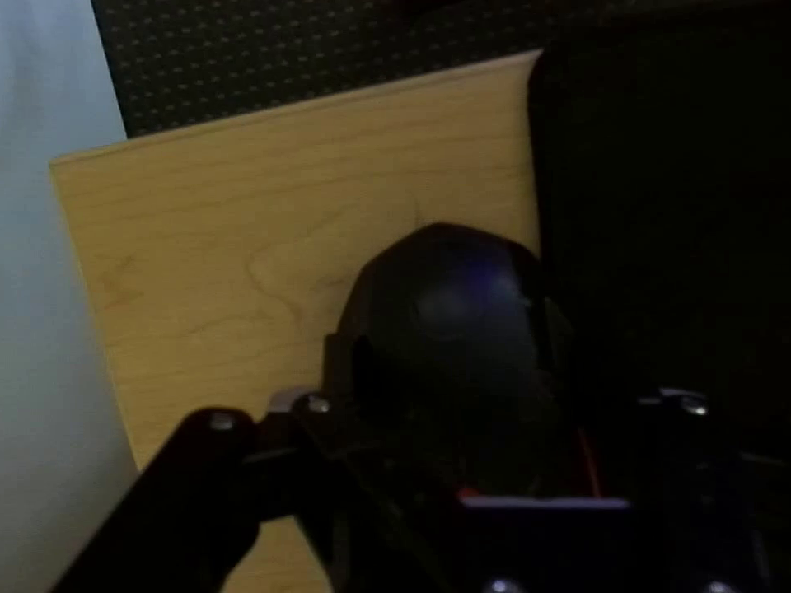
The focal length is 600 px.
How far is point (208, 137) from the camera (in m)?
0.170
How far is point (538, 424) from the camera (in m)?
0.143
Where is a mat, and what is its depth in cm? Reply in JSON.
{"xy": [699, 207], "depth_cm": 15.7}
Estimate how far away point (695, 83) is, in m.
0.149
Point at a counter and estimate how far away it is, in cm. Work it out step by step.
Pixel: (203, 239)
Opposite edges: (95, 314), (532, 187)
Apparent span = √((532 − 95)² + (314 − 187)²) = 455 px
Actual span ≈ 13.7 cm
Distance = focal length × actual span ÷ apparent span = 600 × 13.7 ÷ 455 = 18.1 cm
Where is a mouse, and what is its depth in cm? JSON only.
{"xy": [450, 321], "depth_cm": 14.5}
